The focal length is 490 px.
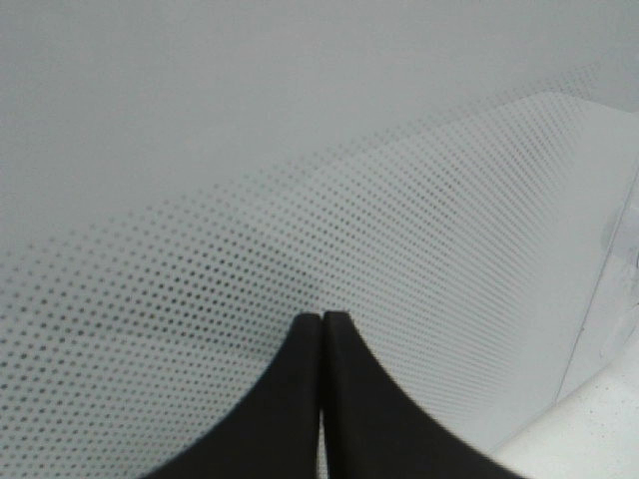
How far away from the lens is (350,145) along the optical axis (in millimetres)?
137

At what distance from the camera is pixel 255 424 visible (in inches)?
2.82

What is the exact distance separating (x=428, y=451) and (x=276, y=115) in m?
0.083

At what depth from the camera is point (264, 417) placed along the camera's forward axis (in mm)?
74

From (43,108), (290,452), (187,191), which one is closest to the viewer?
(290,452)

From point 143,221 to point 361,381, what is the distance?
0.199 feet

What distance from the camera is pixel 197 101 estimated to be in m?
0.109

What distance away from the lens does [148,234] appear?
0.114 m

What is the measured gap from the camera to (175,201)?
0.375ft

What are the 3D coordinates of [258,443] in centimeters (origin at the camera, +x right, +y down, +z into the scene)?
(-0.8, 3.0, 6.7)

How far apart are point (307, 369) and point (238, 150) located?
0.182 ft

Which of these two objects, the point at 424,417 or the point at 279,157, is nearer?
the point at 424,417

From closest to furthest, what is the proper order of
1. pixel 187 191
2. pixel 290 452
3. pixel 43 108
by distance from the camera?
pixel 290 452
pixel 43 108
pixel 187 191

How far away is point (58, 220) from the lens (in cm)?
10.2

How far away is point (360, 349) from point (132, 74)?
0.072m

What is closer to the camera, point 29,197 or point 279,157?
point 29,197

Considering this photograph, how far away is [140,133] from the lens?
0.105 m

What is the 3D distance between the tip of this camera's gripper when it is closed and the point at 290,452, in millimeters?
57

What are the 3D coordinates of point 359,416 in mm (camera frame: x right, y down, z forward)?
(6, 30, 74)

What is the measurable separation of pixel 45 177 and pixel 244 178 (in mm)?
43

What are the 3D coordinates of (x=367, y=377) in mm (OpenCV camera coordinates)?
(9, 28, 86)

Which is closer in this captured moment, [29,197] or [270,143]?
[29,197]

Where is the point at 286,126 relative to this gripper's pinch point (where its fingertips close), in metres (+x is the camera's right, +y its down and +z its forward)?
(-0.008, -0.055, 0.003)

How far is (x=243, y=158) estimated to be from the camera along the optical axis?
4.73 inches

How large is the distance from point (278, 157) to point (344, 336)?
49mm
